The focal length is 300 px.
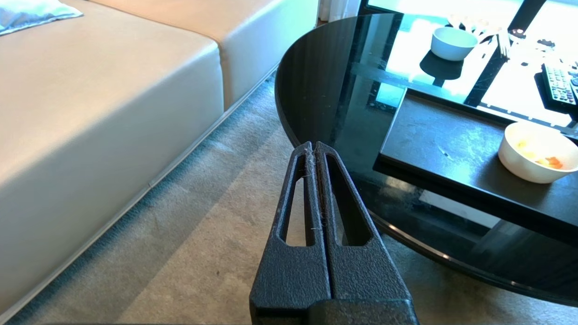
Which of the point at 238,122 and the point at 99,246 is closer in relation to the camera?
the point at 99,246

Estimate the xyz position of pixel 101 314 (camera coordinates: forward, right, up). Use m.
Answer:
(0.739, -0.463, -0.375)

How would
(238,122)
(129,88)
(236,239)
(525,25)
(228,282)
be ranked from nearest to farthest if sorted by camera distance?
(129,88)
(228,282)
(236,239)
(238,122)
(525,25)

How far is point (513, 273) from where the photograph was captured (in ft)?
1.361

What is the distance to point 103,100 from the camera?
0.646 metres

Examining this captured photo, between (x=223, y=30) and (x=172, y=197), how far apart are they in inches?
21.85

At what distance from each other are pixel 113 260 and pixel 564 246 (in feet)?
3.243

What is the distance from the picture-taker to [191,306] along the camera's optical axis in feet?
2.513

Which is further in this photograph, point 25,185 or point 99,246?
point 99,246

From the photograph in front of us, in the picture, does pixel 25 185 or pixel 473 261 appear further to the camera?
pixel 25 185

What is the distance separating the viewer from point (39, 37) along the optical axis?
2.600 feet

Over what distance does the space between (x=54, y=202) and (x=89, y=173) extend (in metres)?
0.084

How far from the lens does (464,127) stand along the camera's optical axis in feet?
2.028

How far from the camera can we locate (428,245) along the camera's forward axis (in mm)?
436

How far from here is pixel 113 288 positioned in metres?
0.785

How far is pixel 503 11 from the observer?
1807 millimetres

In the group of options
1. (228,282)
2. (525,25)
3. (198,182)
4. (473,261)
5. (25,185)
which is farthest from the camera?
(525,25)

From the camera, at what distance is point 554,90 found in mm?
737

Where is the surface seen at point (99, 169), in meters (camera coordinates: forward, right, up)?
(0.666, -0.417, -0.016)

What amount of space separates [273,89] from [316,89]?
798 millimetres

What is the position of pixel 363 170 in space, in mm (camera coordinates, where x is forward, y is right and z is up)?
(529, 127, -15)

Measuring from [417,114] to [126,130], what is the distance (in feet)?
2.105

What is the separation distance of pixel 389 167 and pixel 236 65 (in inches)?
27.62
